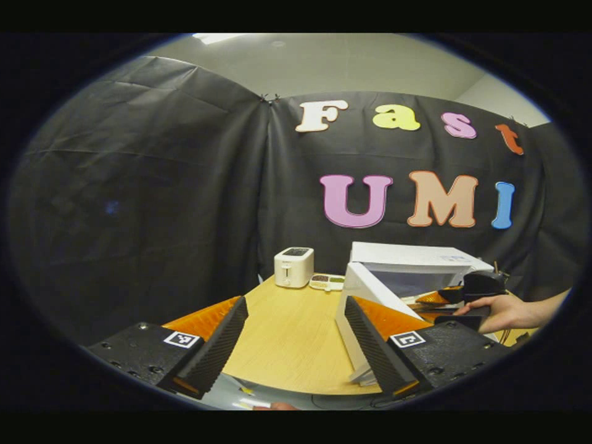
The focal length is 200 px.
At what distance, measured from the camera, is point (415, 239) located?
29.65 inches

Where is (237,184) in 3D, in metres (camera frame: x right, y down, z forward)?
(-0.276, -0.202, 0.891)

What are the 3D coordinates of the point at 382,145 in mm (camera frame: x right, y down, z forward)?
(371, -380, 739)

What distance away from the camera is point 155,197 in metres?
0.55

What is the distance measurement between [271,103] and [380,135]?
59.1cm

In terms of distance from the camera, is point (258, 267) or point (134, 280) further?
point (258, 267)

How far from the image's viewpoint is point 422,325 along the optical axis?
80 mm

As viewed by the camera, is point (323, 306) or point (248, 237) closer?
point (323, 306)

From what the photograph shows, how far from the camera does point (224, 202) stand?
0.85 meters

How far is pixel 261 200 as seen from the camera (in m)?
0.97

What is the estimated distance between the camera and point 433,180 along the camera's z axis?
0.69 m

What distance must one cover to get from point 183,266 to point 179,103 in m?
0.74

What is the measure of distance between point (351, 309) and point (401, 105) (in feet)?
3.22

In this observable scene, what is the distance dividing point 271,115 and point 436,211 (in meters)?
0.97

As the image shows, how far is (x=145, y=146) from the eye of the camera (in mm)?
475

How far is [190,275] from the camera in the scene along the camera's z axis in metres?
0.69

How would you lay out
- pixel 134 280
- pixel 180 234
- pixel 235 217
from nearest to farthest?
pixel 134 280 < pixel 180 234 < pixel 235 217

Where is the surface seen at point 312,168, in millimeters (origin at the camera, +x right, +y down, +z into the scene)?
(76, -275, 861)

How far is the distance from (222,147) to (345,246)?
0.75 m

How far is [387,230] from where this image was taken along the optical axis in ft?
2.60

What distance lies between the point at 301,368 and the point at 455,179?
969 millimetres

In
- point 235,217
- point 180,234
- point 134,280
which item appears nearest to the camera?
point 134,280
